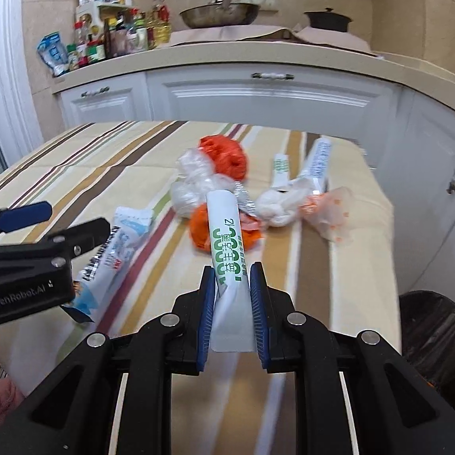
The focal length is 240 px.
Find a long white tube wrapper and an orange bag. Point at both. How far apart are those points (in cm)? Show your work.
Long white tube wrapper: pixel (232, 330), depth ≈ 10.2 cm
Orange bag: pixel (223, 150), depth ≈ 28.3 cm
Offset across the image ≈ 12.9 cm
Depth offset = 28.3 − 10.2 = 18.1 cm
Distance = √(offset across the image² + depth offset²) = √(12.9² + 18.1²) = 22.2 cm
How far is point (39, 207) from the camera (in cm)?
15.9
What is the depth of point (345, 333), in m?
0.14
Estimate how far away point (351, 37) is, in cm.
61.7
